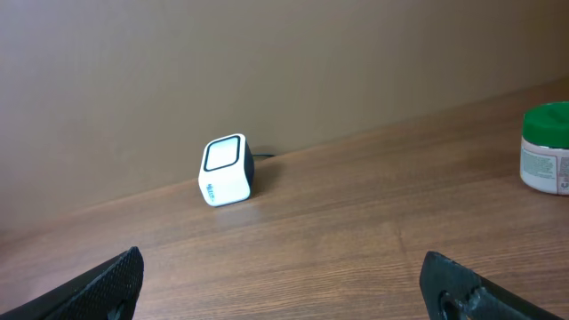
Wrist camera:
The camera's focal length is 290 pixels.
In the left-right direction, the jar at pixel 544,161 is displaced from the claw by 279 mm right.
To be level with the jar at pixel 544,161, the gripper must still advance 207 mm.
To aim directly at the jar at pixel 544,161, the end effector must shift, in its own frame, down.
